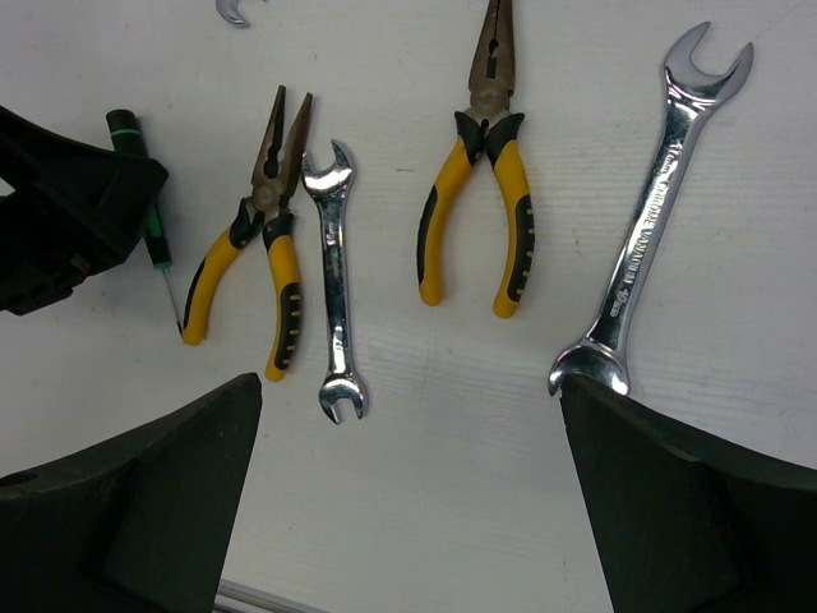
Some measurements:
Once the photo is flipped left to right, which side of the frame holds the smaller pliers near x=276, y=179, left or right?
right
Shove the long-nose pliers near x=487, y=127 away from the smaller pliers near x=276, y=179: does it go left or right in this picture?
right
